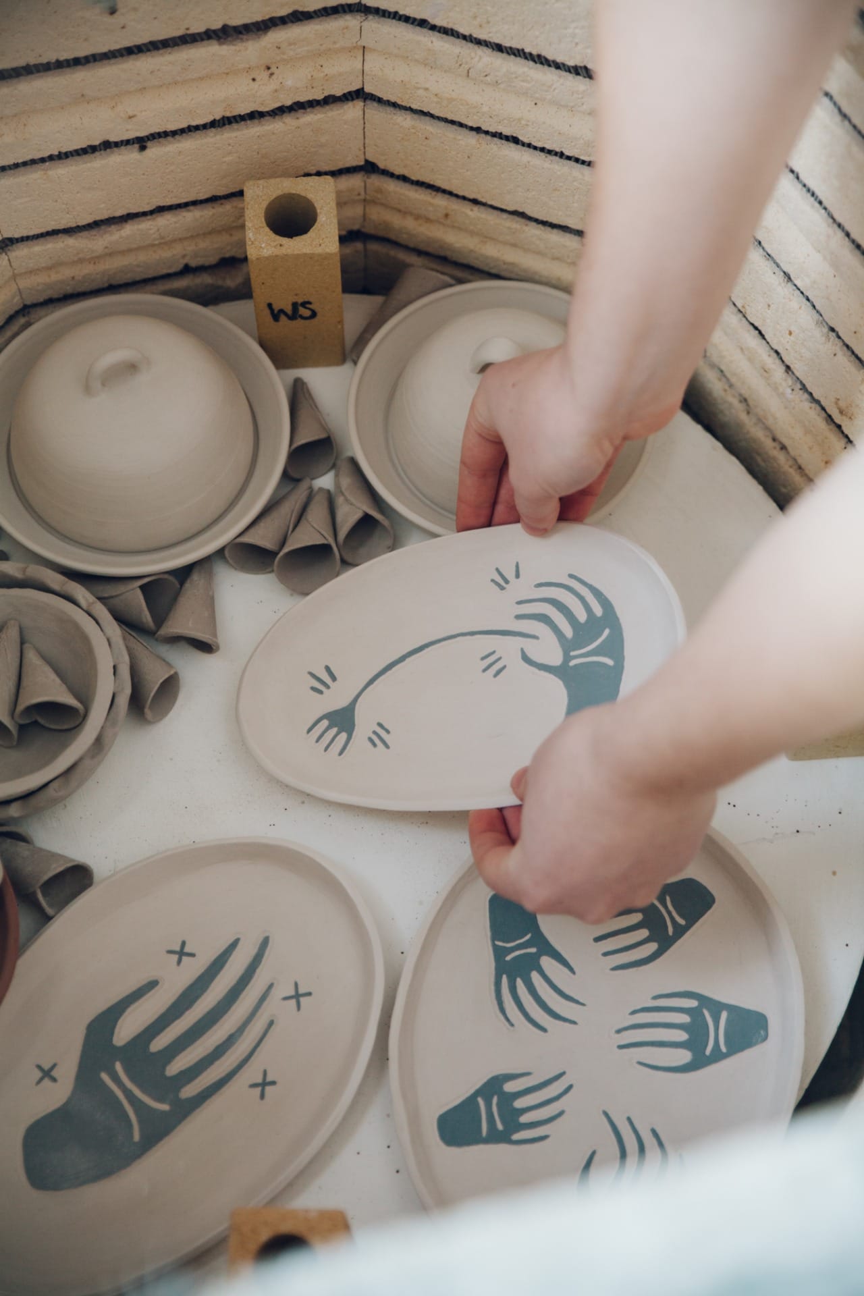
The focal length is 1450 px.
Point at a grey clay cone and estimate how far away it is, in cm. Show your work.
Pixel: (399, 301)
Opposite edges: (349, 352), (435, 270)
Span in pixels = sqrt((435 - 349)**2 + (352 - 270)**2) = 119 px
Actual span ~ 7.5 cm
Distance = focal length * actual span / span in pixels = 1450 * 7.5 / 119 = 91.4 cm
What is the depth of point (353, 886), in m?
0.75
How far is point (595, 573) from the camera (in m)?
0.81
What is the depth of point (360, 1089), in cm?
72.9
